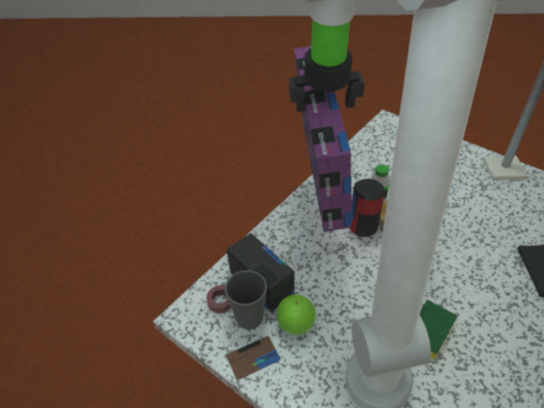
Q: What's the camera depth reading for the box at (264, 266)?
A: 0.895 metres
Q: Straight-line distance, the box at (264, 266) to pixel (455, 106)?
A: 0.547 metres
Q: Tell me if the cup at (246, 292) is beyond 2 metres from the camera.
A: No
Q: Can you tell how far pixel (527, 214) is from the camera?
A: 1.075 metres
Q: Please identify which of the can at (366, 207) and pixel (436, 350) is nearest the camera.
A: Pixel (436, 350)
Q: Estimate how far from the lens pixel (387, 384) is.
A: 0.738 metres
Q: Tell me the distance from the viewpoint to pixel (455, 106).
A: 0.420 metres
